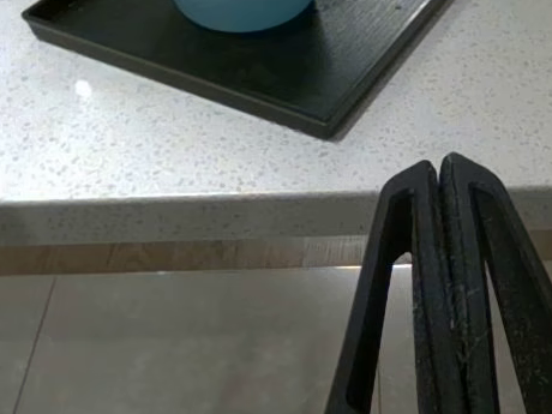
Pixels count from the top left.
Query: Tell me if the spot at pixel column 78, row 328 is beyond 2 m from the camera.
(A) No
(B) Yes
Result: (A)
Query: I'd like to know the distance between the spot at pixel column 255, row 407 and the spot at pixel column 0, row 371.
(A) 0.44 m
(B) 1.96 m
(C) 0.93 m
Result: (A)
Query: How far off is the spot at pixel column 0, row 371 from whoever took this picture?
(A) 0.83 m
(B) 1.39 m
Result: (B)
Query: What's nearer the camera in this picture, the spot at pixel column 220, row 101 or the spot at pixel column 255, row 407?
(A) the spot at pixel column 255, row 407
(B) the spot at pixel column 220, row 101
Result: (B)
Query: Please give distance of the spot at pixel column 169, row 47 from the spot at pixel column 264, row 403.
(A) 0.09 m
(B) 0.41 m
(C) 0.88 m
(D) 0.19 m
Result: (C)
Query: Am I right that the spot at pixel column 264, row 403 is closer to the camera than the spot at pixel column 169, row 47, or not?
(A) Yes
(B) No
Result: (B)
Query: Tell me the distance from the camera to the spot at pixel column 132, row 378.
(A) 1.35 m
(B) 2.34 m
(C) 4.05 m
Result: (A)
